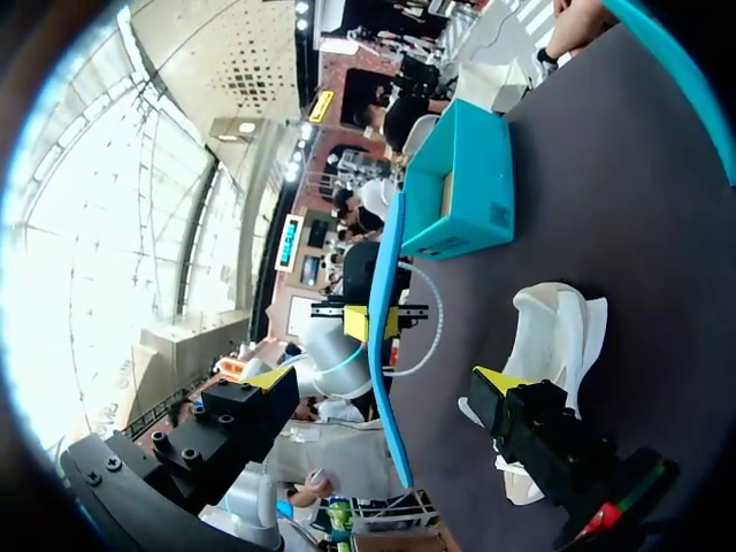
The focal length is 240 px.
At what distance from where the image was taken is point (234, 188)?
5473 mm

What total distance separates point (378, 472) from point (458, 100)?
1.234 m

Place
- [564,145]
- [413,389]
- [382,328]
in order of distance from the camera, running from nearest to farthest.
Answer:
1. [382,328]
2. [564,145]
3. [413,389]

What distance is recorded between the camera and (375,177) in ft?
14.565

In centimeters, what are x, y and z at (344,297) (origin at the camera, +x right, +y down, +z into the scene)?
(-4.9, 1.8, 29.4)

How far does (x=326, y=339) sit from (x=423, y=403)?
39.2cm

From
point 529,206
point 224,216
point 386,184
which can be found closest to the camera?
point 529,206

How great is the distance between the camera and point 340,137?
599.0 centimetres

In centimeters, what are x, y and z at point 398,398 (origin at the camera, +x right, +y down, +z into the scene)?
(5.2, 44.0, 84.8)

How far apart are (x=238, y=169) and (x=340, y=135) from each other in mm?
3145

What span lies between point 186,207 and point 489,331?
7.018 m

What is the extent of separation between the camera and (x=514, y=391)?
0.075m

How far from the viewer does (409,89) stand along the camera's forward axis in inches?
115.59

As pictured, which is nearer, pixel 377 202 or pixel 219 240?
pixel 377 202

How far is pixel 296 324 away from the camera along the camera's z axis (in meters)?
6.866

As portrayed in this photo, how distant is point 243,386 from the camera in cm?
7.3

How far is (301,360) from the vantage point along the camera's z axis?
0.560m

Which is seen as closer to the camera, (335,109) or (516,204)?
(516,204)

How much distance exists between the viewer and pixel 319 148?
605.6cm

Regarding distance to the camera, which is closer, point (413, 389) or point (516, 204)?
point (516, 204)

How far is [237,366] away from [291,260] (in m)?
3.586

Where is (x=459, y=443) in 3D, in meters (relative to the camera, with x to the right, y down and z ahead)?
(0.159, 0.342, 0.417)

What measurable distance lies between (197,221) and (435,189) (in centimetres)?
684.5
